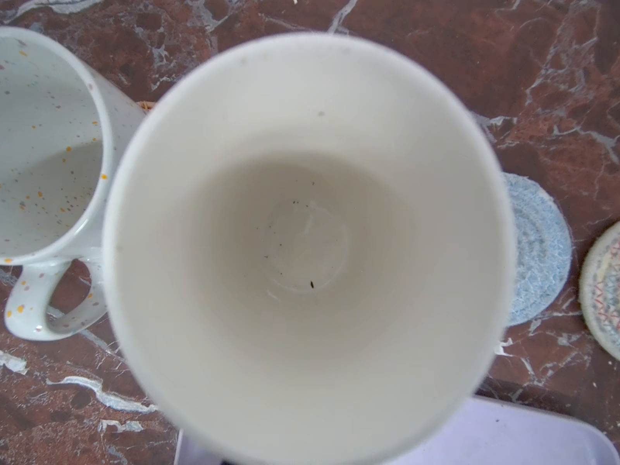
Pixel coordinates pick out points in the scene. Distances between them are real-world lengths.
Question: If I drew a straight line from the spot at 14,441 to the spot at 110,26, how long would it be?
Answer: 326 mm

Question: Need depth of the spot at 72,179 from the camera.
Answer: 170 mm

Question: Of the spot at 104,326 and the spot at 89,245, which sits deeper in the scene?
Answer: the spot at 104,326

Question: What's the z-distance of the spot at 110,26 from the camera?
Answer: 196 mm

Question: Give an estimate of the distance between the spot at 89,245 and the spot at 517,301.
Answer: 270 mm

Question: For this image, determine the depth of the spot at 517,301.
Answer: 204 mm

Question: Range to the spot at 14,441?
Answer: 193 mm

